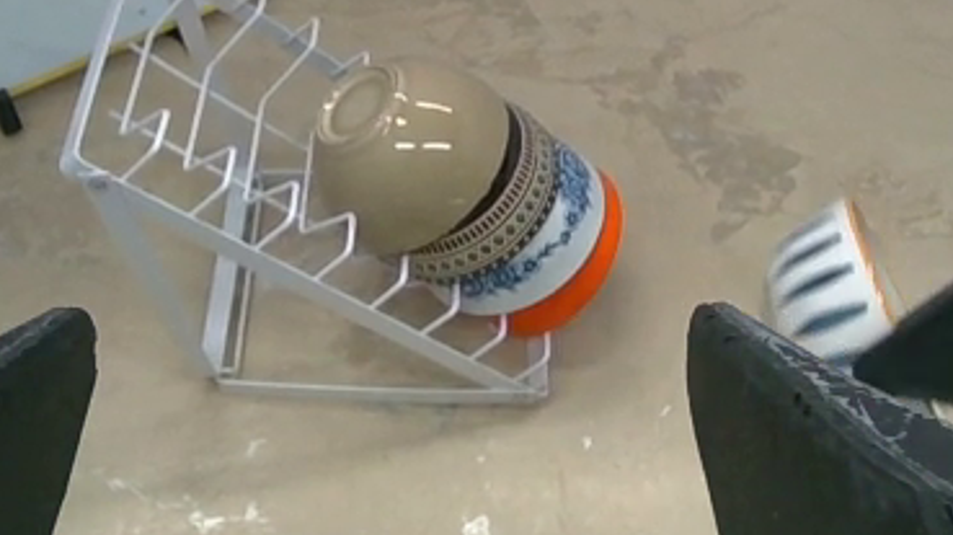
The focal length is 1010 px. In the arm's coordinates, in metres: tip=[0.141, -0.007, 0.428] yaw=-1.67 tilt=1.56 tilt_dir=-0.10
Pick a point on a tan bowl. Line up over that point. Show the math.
Tan bowl: at (411, 130)
Where the gripper would land: below the picture
Gap right in the picture ≈ 0.015 m
Gap up in the picture ≈ 0.267 m
Picture right, in the arm's axes = (cos(yaw), sin(yaw)) = (cos(-1.67), sin(-1.67)) = (-0.099, -0.995)
Picture up, in the arm's axes = (-sin(yaw), cos(yaw)) = (0.995, -0.099)
Move = gap right × picture right + gap up × picture up = 0.015 × (-0.099, -0.995) + 0.267 × (0.995, -0.099) = (0.264, -0.041) m
Goal = tip + move = (0.141, -0.007) + (0.264, -0.041) = (0.405, -0.048) m
Length of the move = √(0.264² + (-0.041)²) = 0.267 m
Lined up to begin with (within 0.02 m)? 0.267 ≥ 0.02, so no
